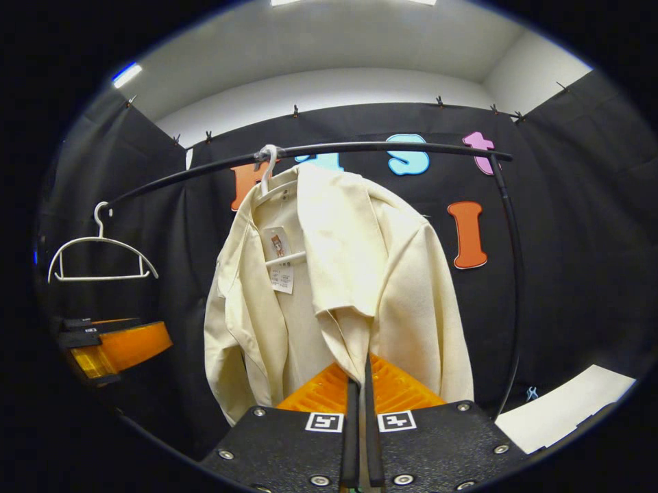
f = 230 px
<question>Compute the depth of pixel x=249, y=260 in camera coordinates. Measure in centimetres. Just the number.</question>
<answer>29.9</answer>
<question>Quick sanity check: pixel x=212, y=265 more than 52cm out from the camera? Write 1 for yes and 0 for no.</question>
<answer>1</answer>
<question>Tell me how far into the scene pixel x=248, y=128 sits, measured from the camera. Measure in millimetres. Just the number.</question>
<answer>1083</answer>
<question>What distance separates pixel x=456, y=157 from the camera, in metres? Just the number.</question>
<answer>0.845</answer>
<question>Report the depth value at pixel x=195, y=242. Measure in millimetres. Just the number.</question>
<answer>1035</answer>
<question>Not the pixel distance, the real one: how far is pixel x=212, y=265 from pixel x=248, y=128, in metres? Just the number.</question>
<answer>0.924</answer>
